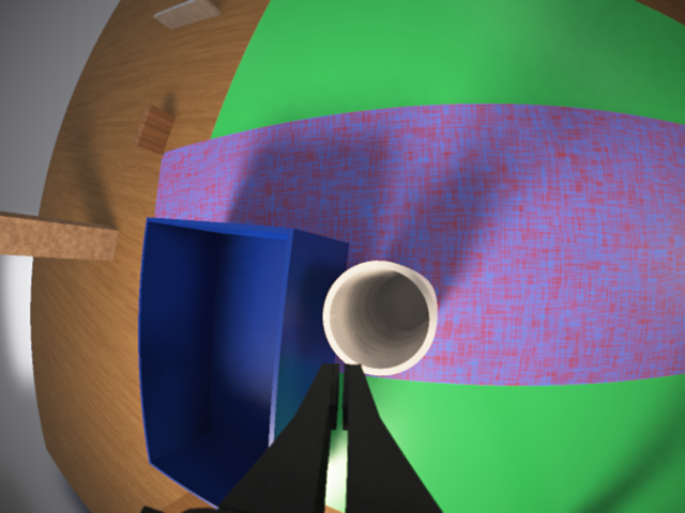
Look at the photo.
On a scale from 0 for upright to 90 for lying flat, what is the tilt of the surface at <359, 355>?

2°

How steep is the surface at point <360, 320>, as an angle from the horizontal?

87°

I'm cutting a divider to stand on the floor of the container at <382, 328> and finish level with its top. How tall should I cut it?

4 in

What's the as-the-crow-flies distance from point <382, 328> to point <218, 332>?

7 in

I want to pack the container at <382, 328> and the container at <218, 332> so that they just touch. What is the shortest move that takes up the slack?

1 in

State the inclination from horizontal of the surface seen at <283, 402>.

90°

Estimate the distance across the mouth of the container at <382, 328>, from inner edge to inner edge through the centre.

2 in

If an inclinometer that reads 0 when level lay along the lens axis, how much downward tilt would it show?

70°

